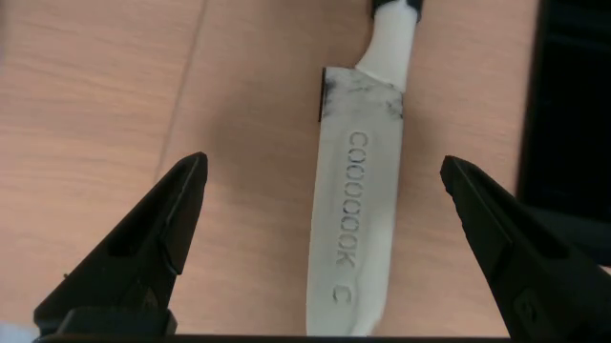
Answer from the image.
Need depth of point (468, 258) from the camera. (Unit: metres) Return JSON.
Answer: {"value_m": 0.17}
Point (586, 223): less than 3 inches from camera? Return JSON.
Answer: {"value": false}
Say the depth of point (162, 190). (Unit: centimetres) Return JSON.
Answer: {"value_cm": 10}
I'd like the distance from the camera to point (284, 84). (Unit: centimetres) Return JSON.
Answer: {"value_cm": 17}
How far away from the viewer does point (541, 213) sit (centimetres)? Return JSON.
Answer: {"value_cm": 17}
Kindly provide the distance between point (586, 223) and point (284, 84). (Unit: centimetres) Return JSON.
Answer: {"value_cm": 18}
